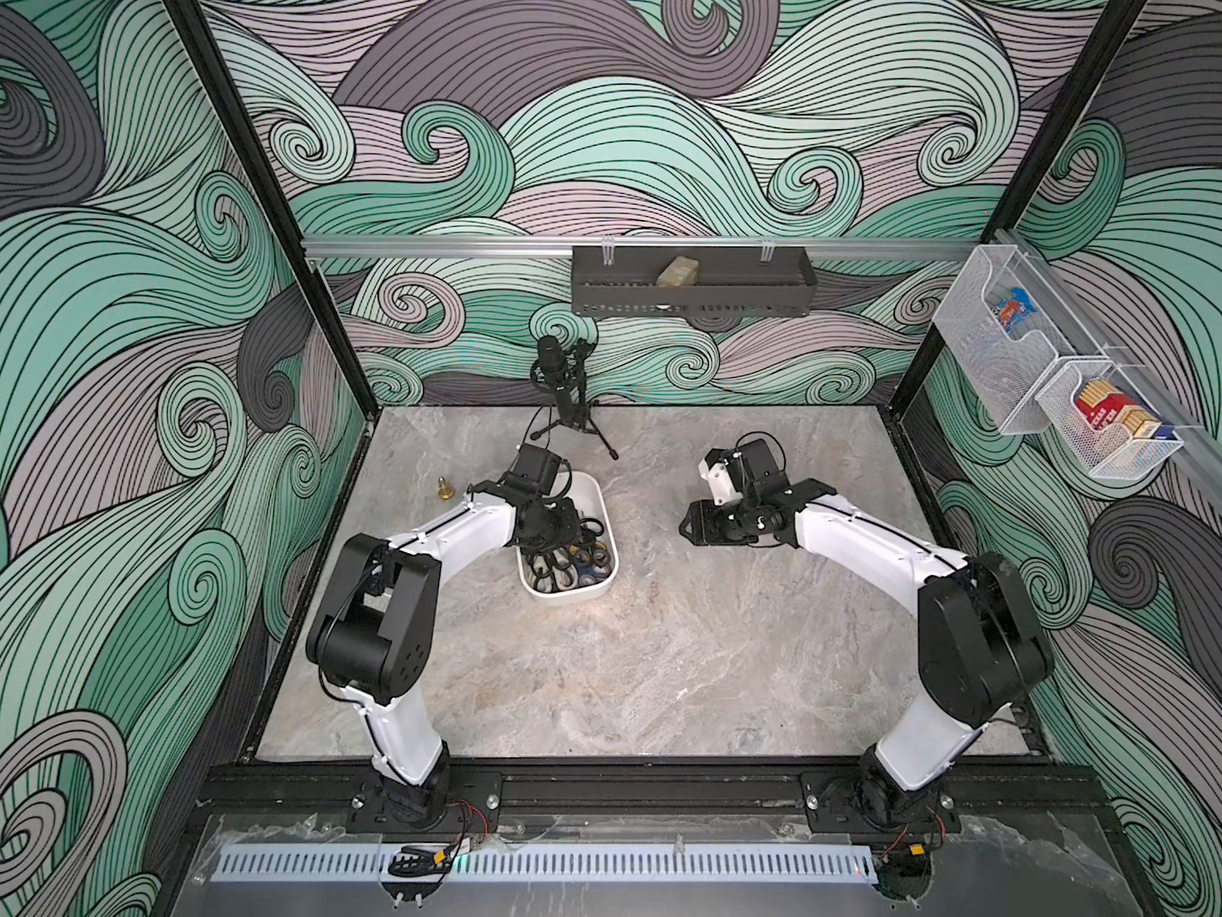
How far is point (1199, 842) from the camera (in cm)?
64.3
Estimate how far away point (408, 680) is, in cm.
50.3
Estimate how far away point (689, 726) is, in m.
0.818
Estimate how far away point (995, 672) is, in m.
0.469
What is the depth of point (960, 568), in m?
0.495
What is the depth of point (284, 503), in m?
0.961
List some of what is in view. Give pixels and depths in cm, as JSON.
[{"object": "red yellow boxes", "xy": [1101, 403], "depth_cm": 67.6}, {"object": "black microphone on tripod", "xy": [560, 365], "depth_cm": 98.2}, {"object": "blue red packet", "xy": [1017, 304], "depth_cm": 85.0}, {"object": "black front base rail", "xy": [653, 793], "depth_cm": 77.2}]
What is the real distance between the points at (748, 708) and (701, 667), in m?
0.089
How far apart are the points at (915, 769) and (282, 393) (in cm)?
105.9
